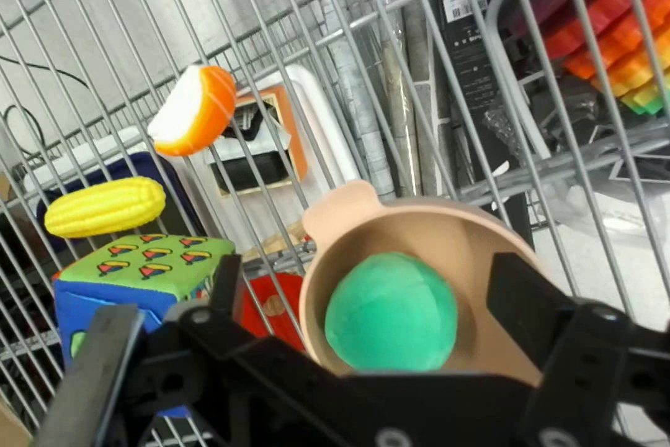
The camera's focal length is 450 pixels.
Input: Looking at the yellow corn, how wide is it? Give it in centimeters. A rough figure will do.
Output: about 3 centimeters
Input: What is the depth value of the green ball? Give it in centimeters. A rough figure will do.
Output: about 21 centimeters
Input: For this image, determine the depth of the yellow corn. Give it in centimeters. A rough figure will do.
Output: about 27 centimeters
